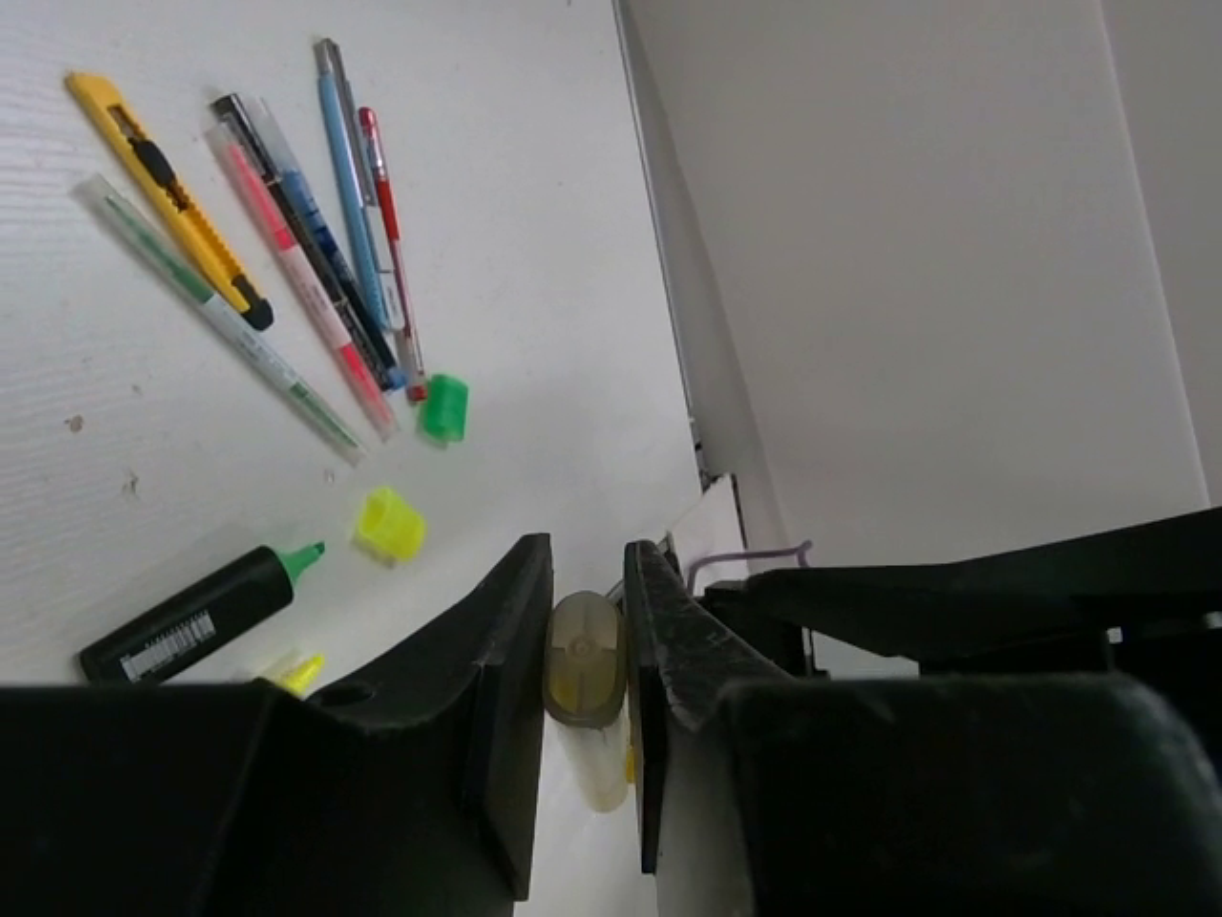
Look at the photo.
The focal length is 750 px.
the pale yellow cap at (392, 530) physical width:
0.034 m
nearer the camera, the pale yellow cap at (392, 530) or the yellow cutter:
The yellow cutter
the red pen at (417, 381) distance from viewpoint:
0.394 m
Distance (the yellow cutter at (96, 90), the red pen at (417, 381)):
0.178 m
